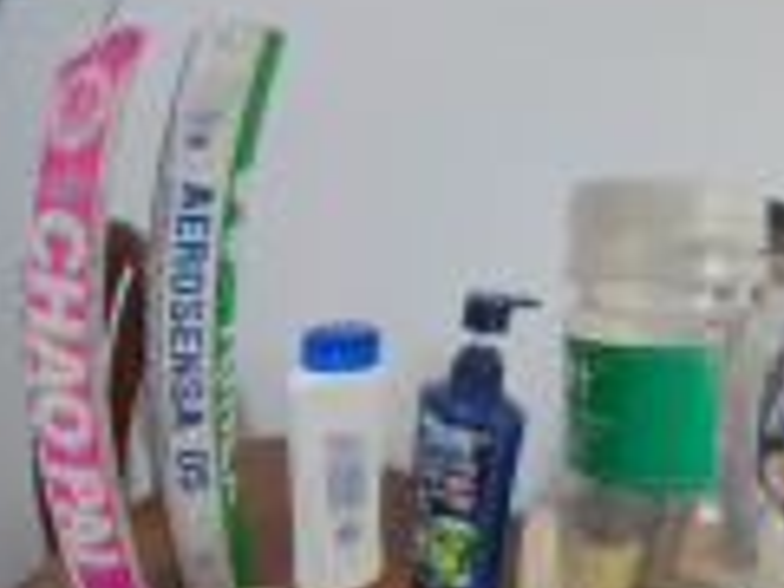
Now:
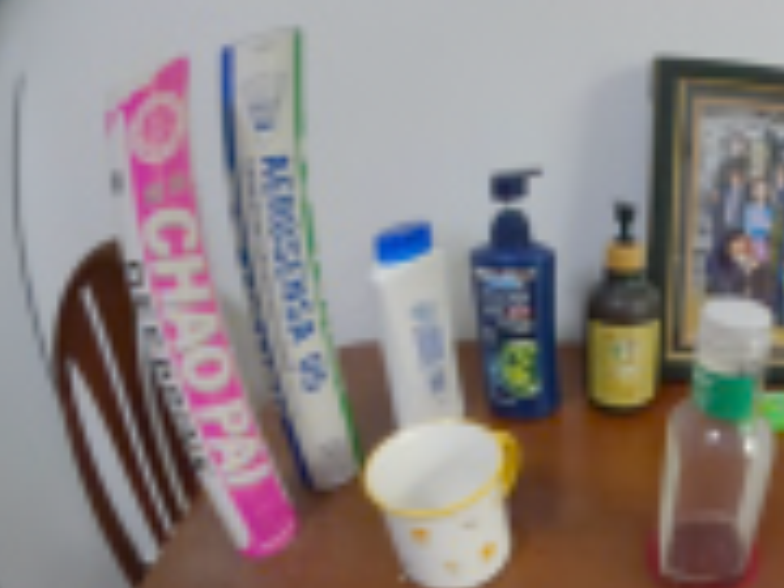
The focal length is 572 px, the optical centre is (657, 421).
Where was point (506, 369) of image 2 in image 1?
[434, 545]
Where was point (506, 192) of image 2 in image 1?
[483, 321]
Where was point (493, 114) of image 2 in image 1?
[521, 219]
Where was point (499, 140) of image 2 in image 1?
[521, 254]
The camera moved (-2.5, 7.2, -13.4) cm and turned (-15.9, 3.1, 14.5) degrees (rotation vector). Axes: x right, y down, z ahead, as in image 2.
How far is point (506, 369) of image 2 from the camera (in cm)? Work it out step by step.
In image 1: (434, 545)
Lens distortion: too large to triangulate
Depth ≈ 51.9 cm
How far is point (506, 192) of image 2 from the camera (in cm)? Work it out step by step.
In image 1: (483, 321)
Lens distortion: too large to triangulate
Depth ≈ 43.9 cm
